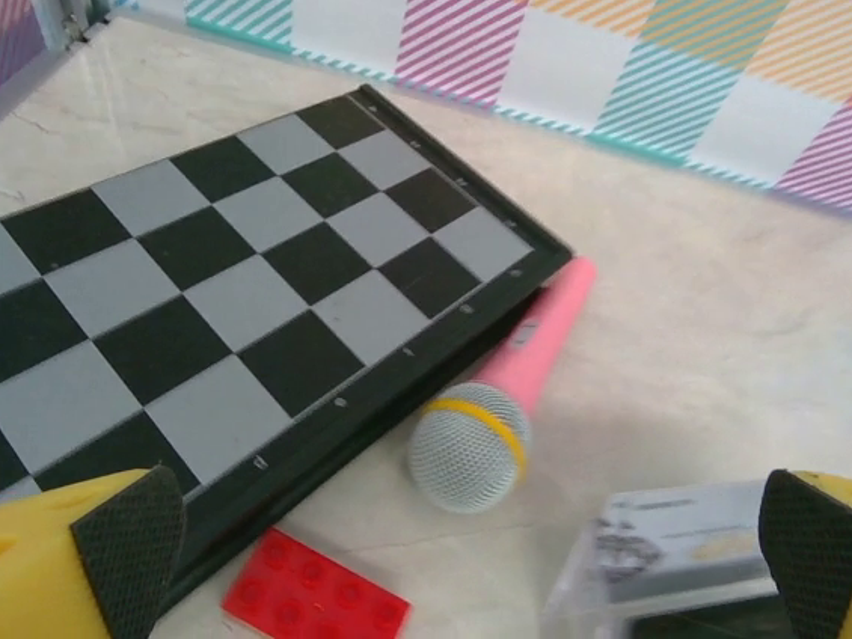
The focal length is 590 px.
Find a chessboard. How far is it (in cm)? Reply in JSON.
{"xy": [235, 294], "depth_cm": 26.7}
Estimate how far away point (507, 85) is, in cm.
48.1
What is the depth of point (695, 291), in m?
0.40
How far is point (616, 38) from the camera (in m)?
0.44
